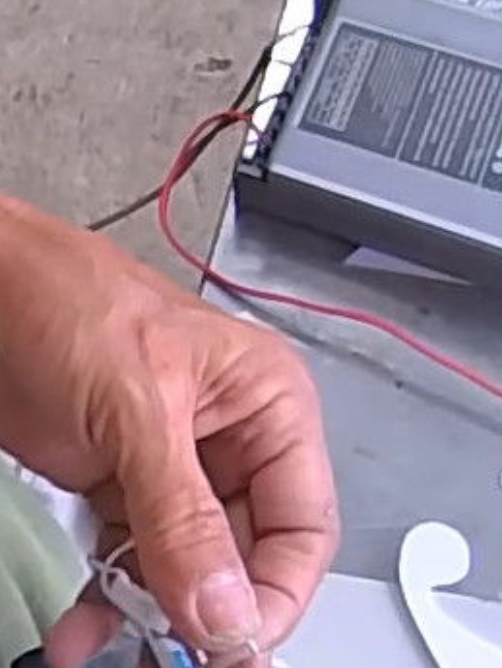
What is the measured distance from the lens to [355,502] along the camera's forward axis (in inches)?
19.15

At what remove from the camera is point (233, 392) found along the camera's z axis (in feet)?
0.985

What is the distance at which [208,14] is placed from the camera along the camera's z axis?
1.410 m

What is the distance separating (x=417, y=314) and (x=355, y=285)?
31 mm

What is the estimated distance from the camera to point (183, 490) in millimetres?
279

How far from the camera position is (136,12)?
142.4 centimetres

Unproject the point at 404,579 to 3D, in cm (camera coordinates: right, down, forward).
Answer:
(6.2, 10.0, 46.8)

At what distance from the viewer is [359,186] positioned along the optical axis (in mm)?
473

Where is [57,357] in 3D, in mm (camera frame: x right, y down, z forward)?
(-48, 6, 281)

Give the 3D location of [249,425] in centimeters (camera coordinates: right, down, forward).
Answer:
(-0.1, 2.4, 30.3)

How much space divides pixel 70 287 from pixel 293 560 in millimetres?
91

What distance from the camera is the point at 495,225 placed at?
0.465 metres

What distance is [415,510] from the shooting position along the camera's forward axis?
18.90 inches

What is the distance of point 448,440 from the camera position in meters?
0.488
